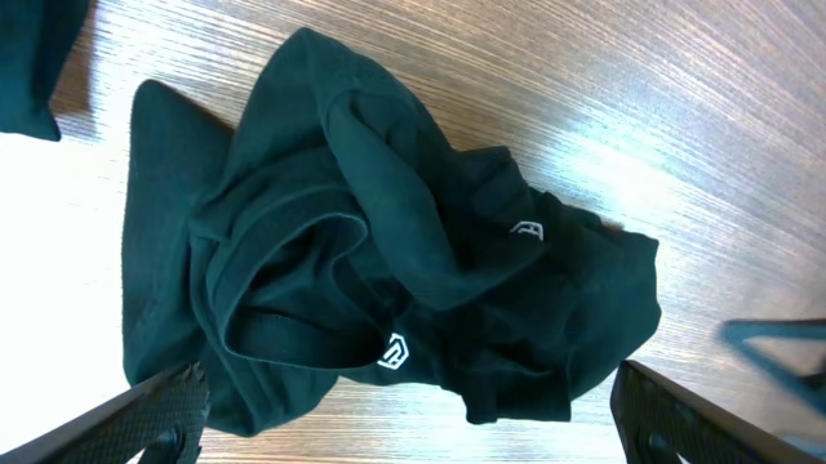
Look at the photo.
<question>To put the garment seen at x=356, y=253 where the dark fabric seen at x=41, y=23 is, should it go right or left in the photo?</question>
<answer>left</answer>
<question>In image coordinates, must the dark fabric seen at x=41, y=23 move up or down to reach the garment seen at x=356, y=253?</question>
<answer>down</answer>
